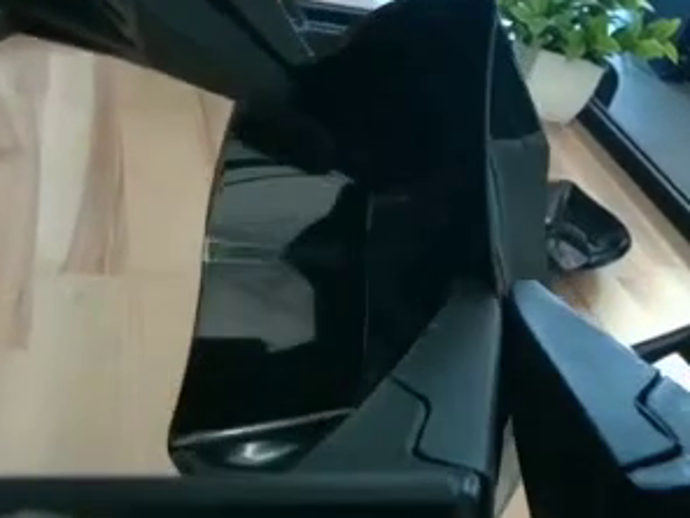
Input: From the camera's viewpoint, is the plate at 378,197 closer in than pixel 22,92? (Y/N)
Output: Y
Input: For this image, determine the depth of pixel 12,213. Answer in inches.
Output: 16.4
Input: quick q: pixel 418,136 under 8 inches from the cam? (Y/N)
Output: Y
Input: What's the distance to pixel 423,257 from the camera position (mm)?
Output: 142
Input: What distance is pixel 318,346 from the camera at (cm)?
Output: 15.5
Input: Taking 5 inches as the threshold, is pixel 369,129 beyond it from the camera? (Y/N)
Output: Y
